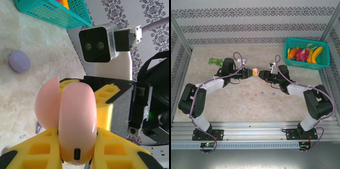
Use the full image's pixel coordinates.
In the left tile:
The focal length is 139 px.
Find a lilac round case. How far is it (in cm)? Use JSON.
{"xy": [19, 61], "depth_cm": 29.0}
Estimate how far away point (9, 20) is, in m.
0.325
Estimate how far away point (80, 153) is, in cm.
6.7
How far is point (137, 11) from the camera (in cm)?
55.8
